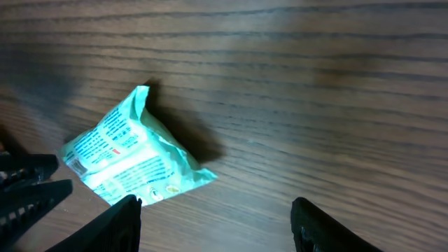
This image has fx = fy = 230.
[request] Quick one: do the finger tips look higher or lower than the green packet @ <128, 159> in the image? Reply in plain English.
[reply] The finger tips are lower in the image.
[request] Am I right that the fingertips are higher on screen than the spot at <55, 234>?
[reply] Yes.
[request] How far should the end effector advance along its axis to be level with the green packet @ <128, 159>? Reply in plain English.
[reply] Something like 2.4 in.
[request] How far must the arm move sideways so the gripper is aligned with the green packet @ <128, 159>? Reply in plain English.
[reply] My estimate is 2.6 in left.
